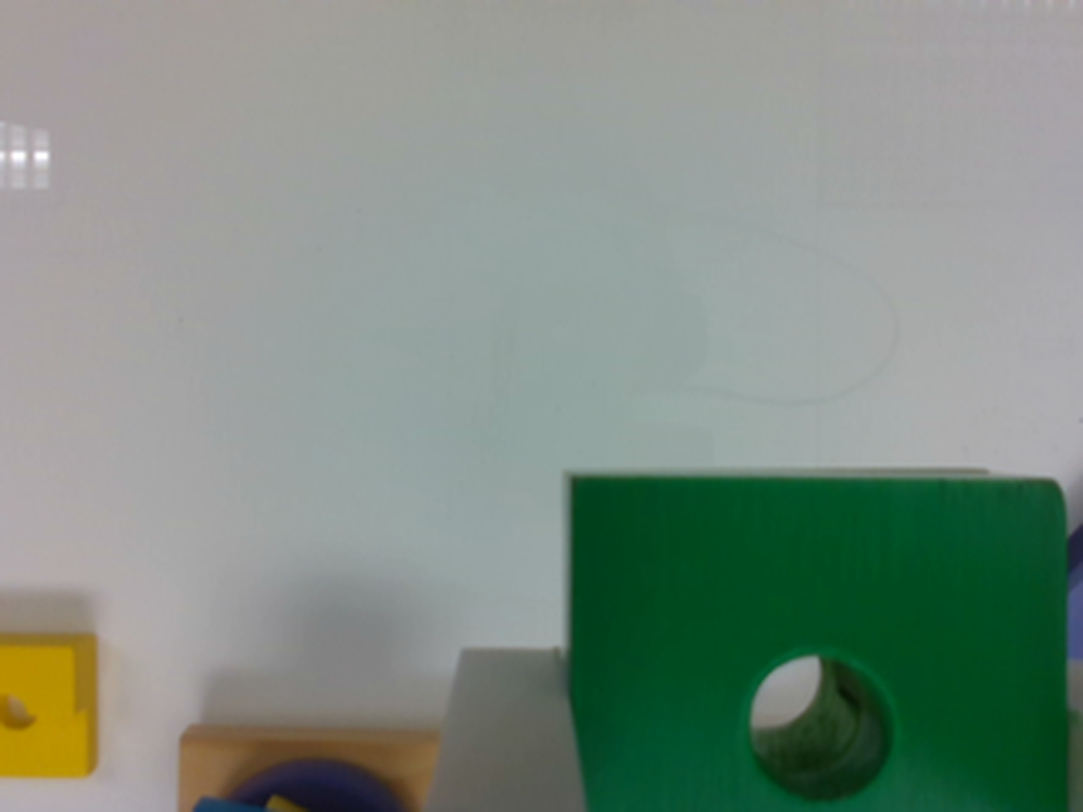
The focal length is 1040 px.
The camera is 381 mm above the table.
